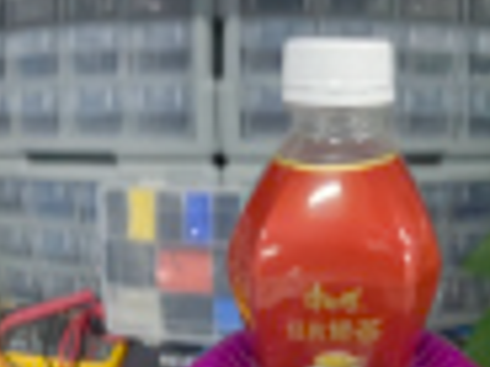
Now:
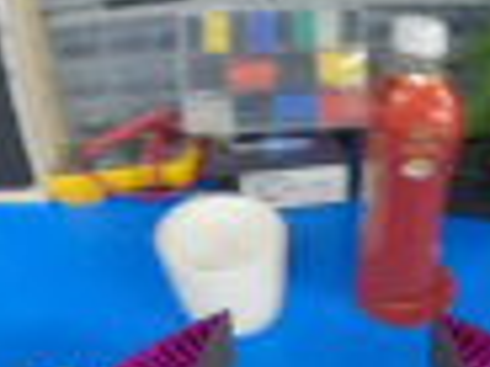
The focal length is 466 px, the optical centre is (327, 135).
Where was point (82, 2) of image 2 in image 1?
[3, 149]
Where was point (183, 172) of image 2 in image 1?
out of view
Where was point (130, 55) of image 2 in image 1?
[55, 221]
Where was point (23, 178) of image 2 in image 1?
out of view
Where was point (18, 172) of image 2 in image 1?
out of view
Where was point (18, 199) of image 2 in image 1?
out of view
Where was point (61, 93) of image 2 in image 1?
out of view
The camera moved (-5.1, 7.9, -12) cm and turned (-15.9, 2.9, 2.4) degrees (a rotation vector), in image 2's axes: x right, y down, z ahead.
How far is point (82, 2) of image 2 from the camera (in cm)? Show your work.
Match in image 1: (3, 149)
Lens distortion: too large to triangulate
Depth by eye ≈ 46.2 cm
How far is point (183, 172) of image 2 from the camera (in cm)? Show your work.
Match in image 1: out of view, so can't triangulate
Depth by eye ≈ 47.8 cm
